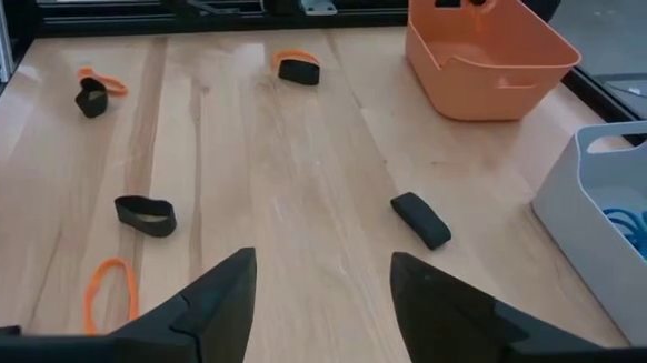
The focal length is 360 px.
| approach-axis distance from fingertips to the grey basket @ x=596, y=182 | 243 millimetres |
| the grey basket horizontal offset from tool tip | right by 288 millimetres |
